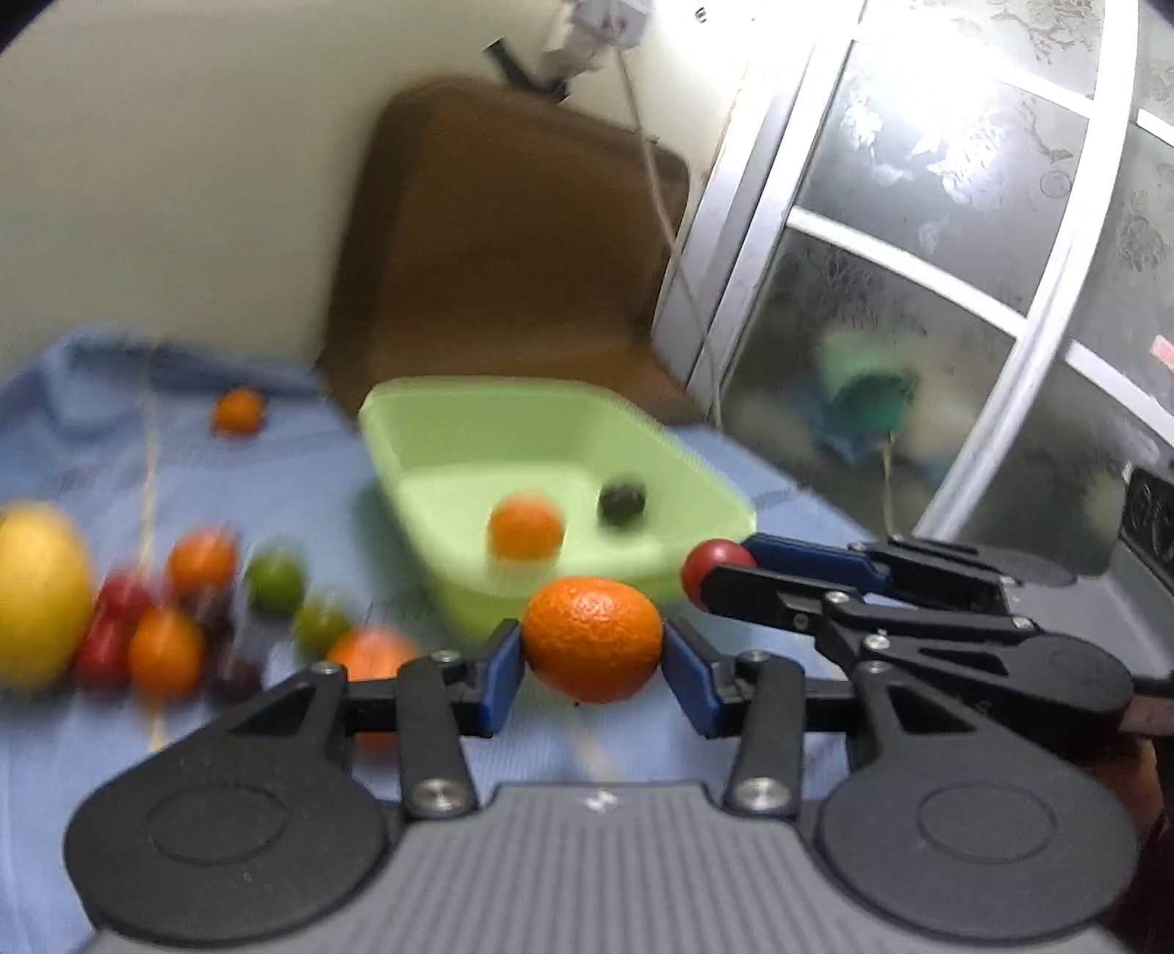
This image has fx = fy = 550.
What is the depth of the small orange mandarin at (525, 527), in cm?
26.1
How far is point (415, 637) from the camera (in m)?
0.216
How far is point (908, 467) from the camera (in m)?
0.526
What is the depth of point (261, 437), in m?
0.306
